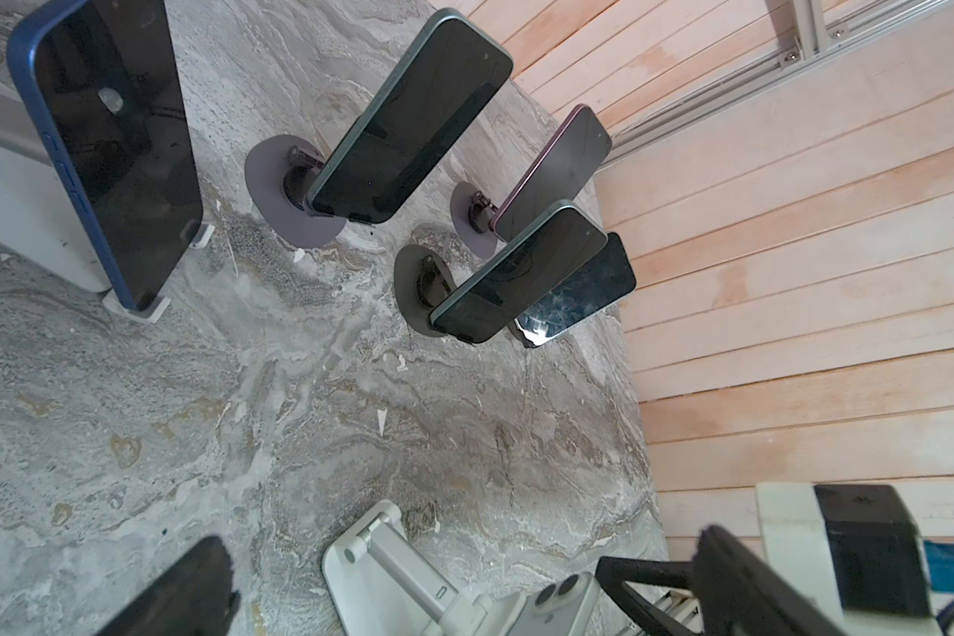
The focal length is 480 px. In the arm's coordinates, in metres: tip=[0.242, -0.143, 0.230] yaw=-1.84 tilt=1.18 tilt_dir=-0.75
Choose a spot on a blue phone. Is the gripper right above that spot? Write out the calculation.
Blue phone: pixel (108, 138)
Spot straight below the gripper: (98, 568)
Gap right in the image ≈ -0.065 m (measured parallel to the ground, though from here the point appears right of the landing spot)
Gap up in the image ≈ 0.135 m
Image right, in the arm's axes = (cos(yaw), sin(yaw)) = (cos(-1.84), sin(-1.84)) = (-0.266, -0.964)
Image up, in the arm's axes = (-sin(yaw), cos(yaw)) = (0.964, -0.266)
Move = gap right · image right + gap up · image up = -0.065 · (-0.266, -0.964) + 0.135 · (0.964, -0.266) = (0.147, 0.027) m
Target = tip + move = (0.242, -0.143) + (0.147, 0.027) = (0.389, -0.116) m
Distance to move = √(0.147² + 0.027²) = 0.149 m
Lined up (within 0.02 m)? 0.149 ≥ 0.02, so no
